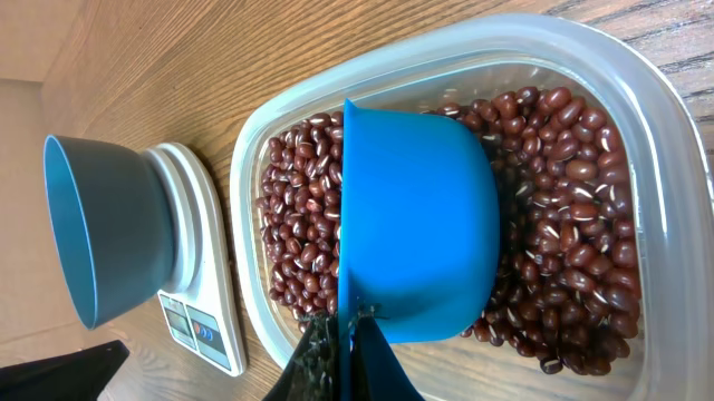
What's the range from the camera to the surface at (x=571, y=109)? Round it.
about 10cm
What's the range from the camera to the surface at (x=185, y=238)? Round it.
about 30cm
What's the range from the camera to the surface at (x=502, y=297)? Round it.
about 12cm
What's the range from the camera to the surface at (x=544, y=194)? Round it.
about 11cm
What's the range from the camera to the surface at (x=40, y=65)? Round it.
about 78cm
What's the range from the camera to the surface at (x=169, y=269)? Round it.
about 31cm
